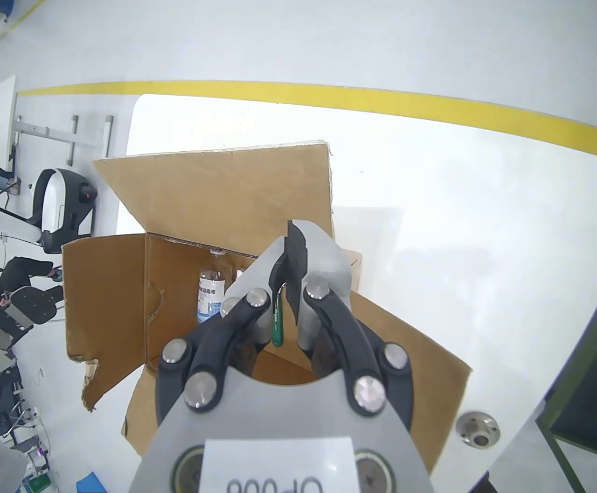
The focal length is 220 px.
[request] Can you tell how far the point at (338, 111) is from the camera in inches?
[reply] 13.8
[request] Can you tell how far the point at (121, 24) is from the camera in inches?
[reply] 63.4
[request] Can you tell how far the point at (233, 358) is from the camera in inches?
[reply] 2.8
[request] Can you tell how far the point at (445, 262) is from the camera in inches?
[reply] 11.7
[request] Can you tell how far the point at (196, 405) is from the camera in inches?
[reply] 2.0
